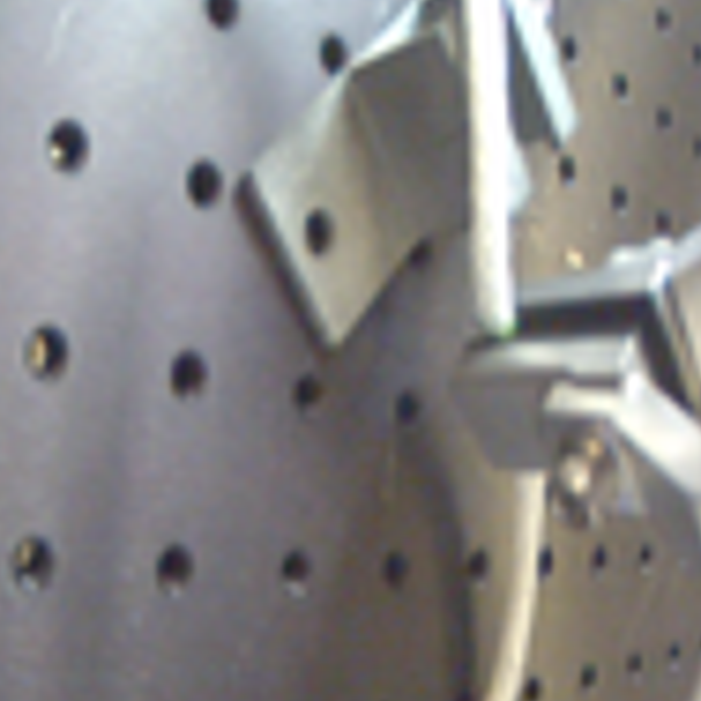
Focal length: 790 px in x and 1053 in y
Could you estimate how far the spot at pixel [577, 689] is from the camera in inches?
Answer: The camera's distance to the spot at pixel [577, 689] comes out to 7.9 inches.
Roughly how far is the spot at pixel [234, 518] from the spot at pixel [294, 495] in the actual scene in inches?
Answer: The estimated distance from the spot at pixel [294, 495] to the spot at pixel [234, 518] is 0.5 inches.
depth of the spot at pixel [18, 287]
Answer in inches.
Answer: Looking through the camera, the spot at pixel [18, 287] is about 4.5 inches away.
Any idea how far the spot at pixel [302, 234] is from the spot at pixel [18, 287] in inches?
Answer: The spot at pixel [302, 234] and the spot at pixel [18, 287] are 2.0 inches apart.
Distance from camera to the spot at pixel [294, 495]: does it exceed 10 inches?
Answer: Nope.
Give the depth of the spot at pixel [451, 466] relative to the camera. Answer in inches.
Answer: From where the picture was taken, the spot at pixel [451, 466] is about 6.7 inches away.
What depth does the camera see the spot at pixel [123, 406] at in inches?
Answer: From the lens, the spot at pixel [123, 406] is about 4.9 inches away.
What is the depth value of the spot at pixel [302, 234] in inches?
Answer: The spot at pixel [302, 234] lies at roughly 5.6 inches from the camera.
